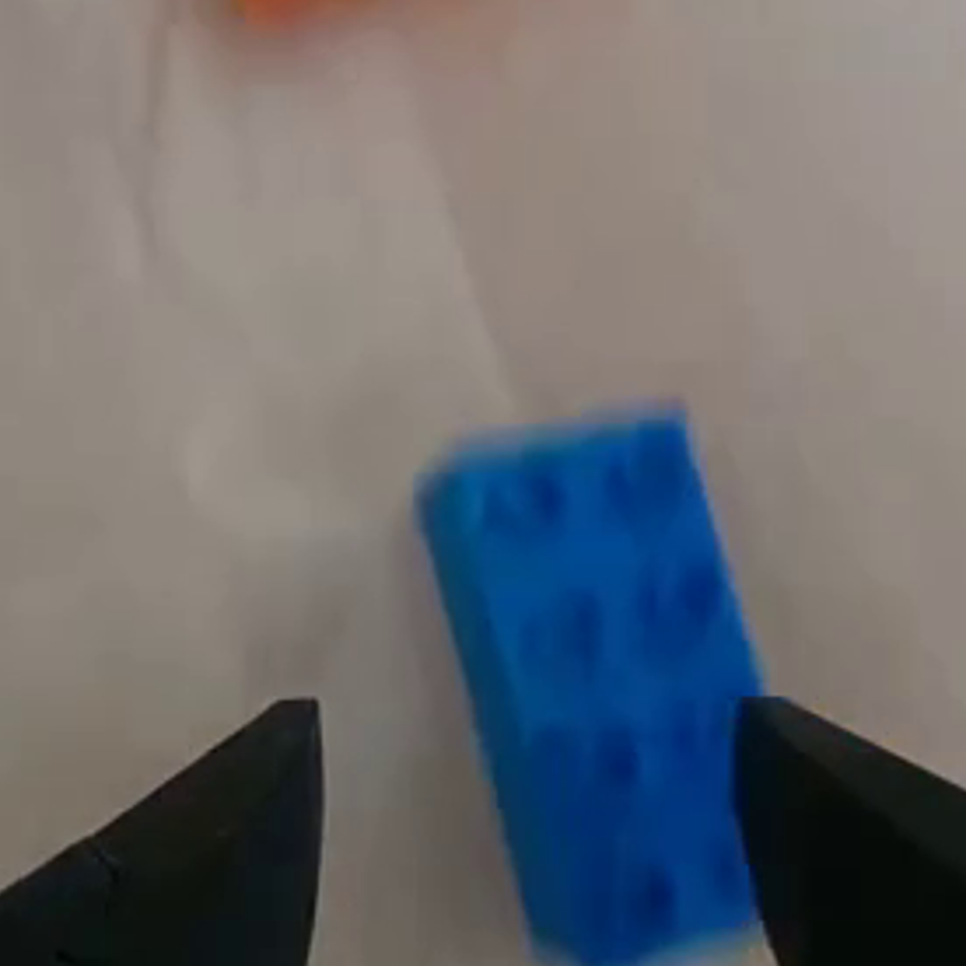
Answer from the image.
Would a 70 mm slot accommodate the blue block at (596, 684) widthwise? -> yes
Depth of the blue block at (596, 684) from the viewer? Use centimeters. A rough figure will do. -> That's 13 cm.
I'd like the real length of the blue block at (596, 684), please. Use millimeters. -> close to 63 mm
